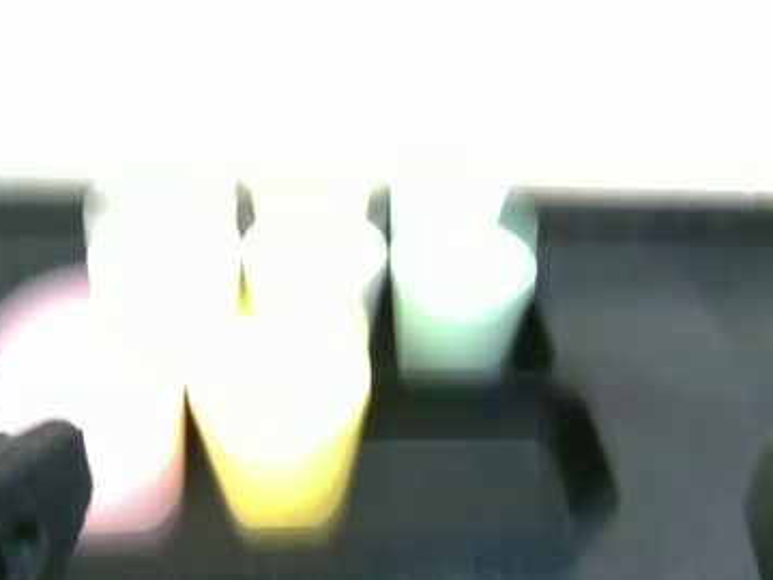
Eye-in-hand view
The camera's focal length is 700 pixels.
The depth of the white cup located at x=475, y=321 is 13.7 in.
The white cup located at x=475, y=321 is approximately 2.7 in in width.
